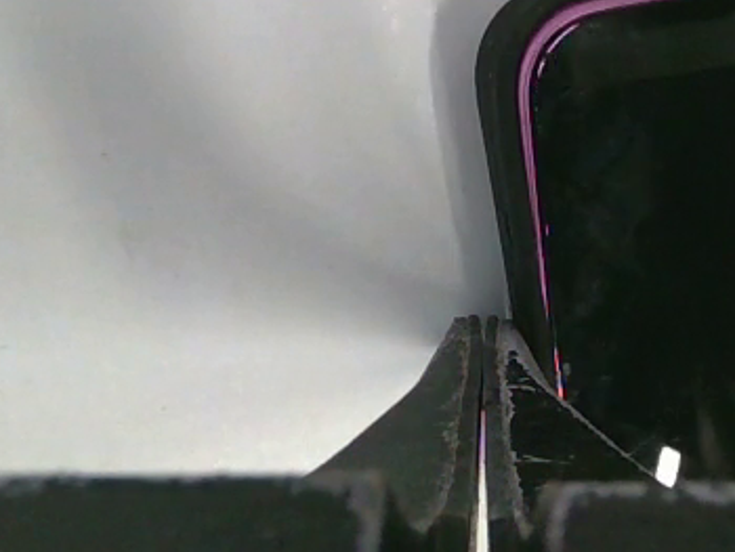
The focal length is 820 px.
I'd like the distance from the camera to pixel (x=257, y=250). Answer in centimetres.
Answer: Roughly 13.9 cm.
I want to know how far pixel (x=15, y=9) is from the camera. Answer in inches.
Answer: I'd estimate 4.7 in.
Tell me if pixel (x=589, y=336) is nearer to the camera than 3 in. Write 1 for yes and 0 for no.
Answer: 0
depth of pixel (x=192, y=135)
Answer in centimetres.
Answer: Its depth is about 13.0 cm.
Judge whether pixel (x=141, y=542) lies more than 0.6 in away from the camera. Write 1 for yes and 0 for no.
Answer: 1
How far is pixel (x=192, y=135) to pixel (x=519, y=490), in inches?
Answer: Straight line: 3.1 in.
